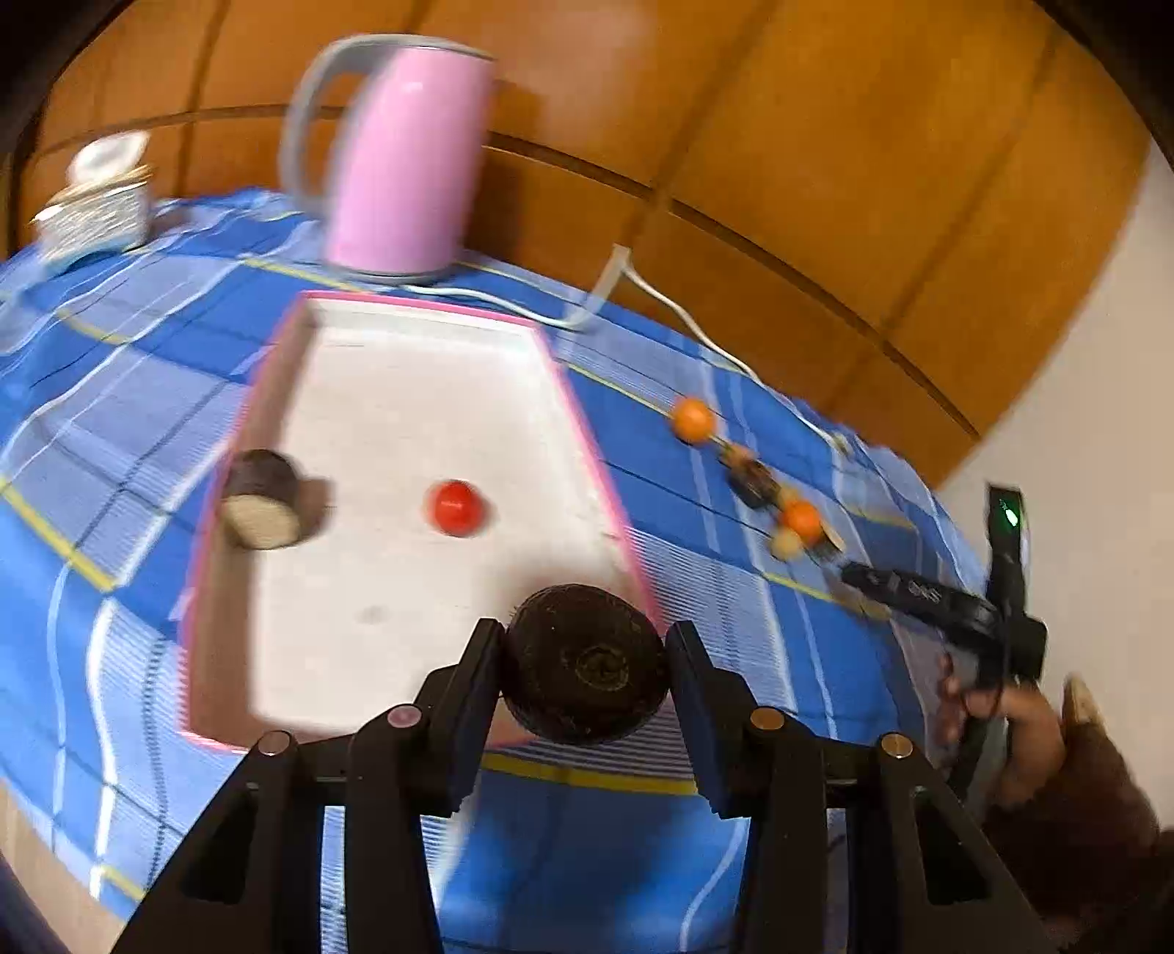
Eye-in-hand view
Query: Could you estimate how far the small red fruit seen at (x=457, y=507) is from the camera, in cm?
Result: 19.7 cm.
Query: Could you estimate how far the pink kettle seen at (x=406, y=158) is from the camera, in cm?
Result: 26.9 cm.
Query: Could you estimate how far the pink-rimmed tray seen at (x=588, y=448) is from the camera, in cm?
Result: 25.3 cm.
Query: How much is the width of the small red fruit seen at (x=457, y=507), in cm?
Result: 2.6 cm.
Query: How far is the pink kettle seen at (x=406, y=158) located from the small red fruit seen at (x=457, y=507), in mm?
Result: 315 mm.
